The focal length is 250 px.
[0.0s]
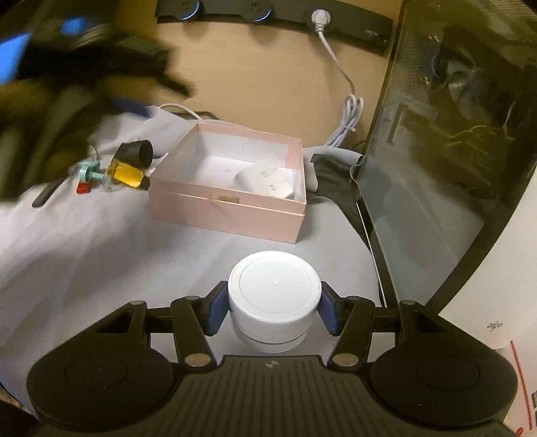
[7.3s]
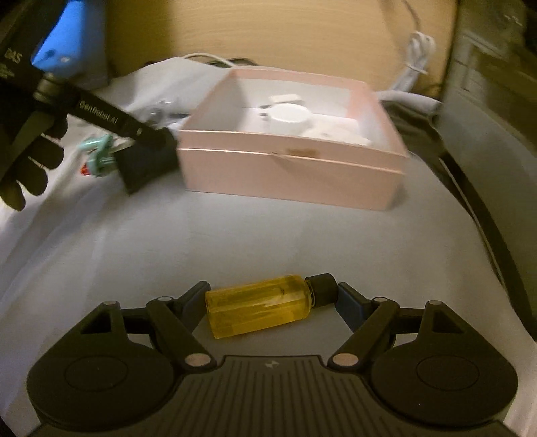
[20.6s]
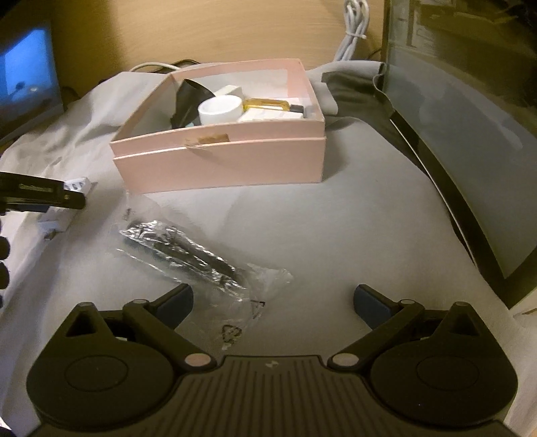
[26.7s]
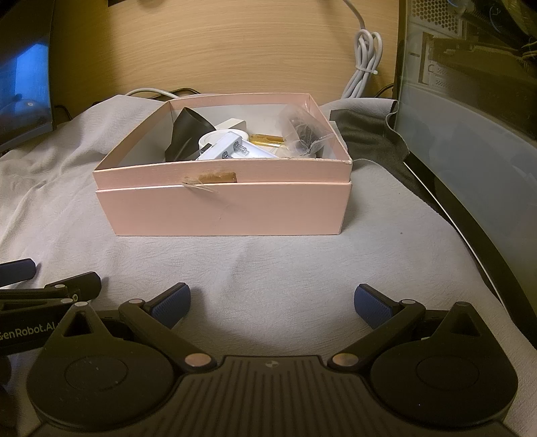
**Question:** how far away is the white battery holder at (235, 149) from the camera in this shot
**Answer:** 21.9 cm.

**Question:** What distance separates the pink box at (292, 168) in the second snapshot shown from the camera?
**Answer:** 20.3 cm.

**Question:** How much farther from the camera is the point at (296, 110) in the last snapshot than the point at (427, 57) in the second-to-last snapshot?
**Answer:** 12.7 cm.

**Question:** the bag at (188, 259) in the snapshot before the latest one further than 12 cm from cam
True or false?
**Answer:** True.

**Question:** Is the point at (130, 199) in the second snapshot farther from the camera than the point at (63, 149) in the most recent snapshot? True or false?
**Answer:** False.

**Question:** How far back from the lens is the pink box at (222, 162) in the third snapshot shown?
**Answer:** 21.2 cm.

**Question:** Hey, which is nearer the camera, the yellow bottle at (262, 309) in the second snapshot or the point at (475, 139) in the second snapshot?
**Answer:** The yellow bottle at (262, 309) in the second snapshot.

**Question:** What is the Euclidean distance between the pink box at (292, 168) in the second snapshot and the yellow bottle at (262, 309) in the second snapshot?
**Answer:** 12.3 cm.

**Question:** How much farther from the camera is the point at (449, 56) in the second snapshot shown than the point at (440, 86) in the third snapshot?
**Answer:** 6.4 cm.

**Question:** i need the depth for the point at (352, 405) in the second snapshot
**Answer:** 4.0 cm.

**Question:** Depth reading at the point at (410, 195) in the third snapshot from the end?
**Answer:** 24.4 cm.

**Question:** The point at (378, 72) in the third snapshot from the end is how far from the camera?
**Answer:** 35.3 cm.

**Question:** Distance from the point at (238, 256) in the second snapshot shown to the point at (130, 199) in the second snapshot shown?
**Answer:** 13.3 cm.

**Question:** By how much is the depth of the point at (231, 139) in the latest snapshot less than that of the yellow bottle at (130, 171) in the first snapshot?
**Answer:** 13.7 cm.

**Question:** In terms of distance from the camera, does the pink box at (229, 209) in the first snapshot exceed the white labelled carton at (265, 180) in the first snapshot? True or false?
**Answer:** False.

